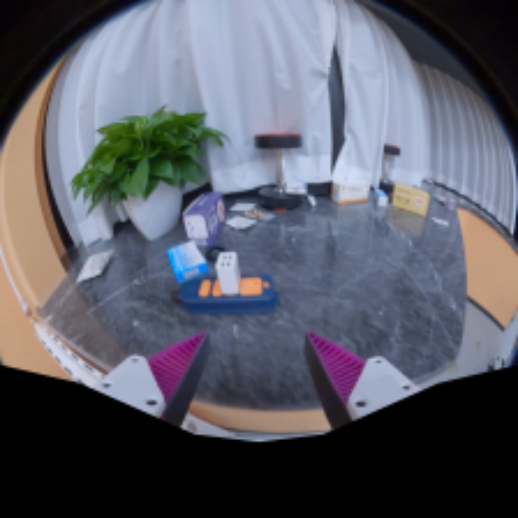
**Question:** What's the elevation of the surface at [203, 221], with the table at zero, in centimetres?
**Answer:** About 7.4 cm.

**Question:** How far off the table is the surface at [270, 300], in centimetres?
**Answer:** About 2.7 cm.

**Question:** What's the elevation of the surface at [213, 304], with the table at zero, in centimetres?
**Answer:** About 2.3 cm.

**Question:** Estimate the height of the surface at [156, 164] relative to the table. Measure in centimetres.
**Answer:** About 23.3 cm.

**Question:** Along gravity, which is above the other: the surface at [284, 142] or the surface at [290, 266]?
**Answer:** The surface at [284, 142].

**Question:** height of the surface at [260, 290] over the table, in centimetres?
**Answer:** About 3.4 cm.

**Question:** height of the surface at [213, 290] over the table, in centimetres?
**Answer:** About 3.3 cm.

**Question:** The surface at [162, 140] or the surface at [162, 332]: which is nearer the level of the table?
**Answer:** The surface at [162, 332].

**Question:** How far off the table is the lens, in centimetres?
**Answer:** About 26.7 cm.

